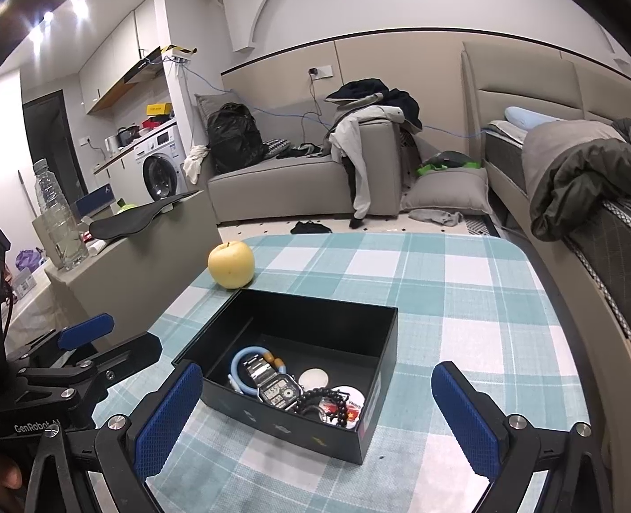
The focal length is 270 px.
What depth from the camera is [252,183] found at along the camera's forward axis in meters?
1.511

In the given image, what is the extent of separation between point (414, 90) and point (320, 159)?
2.963 feet

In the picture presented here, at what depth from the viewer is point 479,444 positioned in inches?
2.27

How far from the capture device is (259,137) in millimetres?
1625

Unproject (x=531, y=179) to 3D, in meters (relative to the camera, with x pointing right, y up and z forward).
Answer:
(0.622, 0.242, 0.591)

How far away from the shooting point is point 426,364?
0.243 m

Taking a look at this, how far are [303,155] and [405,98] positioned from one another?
0.663 m

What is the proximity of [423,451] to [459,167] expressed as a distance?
1550 mm

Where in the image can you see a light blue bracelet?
(239,366)

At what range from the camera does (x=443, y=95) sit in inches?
57.39

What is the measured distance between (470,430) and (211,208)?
61.1 cm

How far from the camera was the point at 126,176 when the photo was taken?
215.4 cm

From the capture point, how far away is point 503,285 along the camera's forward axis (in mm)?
314

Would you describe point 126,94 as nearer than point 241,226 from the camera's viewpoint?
No

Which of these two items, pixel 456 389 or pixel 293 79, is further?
pixel 293 79

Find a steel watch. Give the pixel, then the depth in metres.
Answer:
[273,386], 0.232 metres

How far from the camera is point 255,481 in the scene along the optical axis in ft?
0.544

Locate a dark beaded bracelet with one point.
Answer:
(324, 397)

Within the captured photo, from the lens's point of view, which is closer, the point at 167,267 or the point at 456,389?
the point at 456,389

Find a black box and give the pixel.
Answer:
(382, 326)

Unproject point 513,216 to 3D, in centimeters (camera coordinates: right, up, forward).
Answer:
(93.0, 21.2, 104.3)
